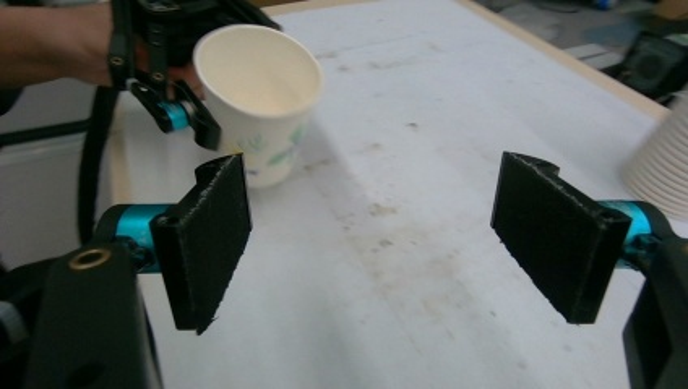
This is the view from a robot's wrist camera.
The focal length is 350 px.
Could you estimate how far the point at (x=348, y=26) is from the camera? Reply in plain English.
The distance between the lens and the point at (x=348, y=26) is 497 millimeters.

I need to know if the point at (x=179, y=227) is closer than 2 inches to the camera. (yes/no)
no

